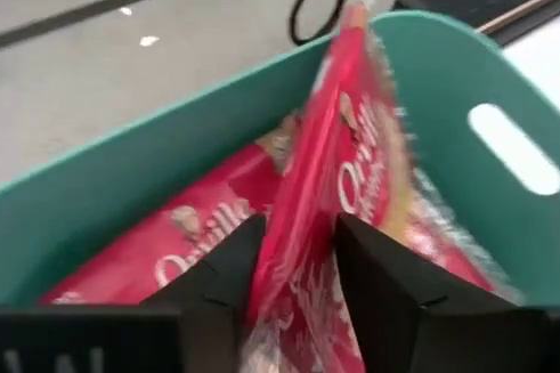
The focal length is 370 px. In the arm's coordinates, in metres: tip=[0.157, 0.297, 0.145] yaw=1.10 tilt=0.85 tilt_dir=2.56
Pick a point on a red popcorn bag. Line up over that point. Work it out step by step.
Red popcorn bag: at (341, 157)
Spot straight below the gripper: (303, 235)
Gap right in the picture: about 0.011 m
Gap up in the picture: about 0.022 m
Picture right, in the arm's axes = (cos(yaw), sin(yaw)) = (cos(1.10), sin(1.10)) = (0.454, 0.891)
Picture up, in the arm's axes = (-sin(yaw), cos(yaw)) = (-0.891, 0.454)
Move = gap right * picture right + gap up * picture up = 0.011 * (0.454, 0.891) + 0.022 * (-0.891, 0.454) = (-0.015, 0.020) m
Goal = tip + move = (0.157, 0.297) + (-0.015, 0.020) = (0.142, 0.317) m
Length of the move = sqrt((-0.015)^2 + 0.020^2) = 0.025 m
Lined up already (within 0.02 m)? 0.025 >= 0.02, so no
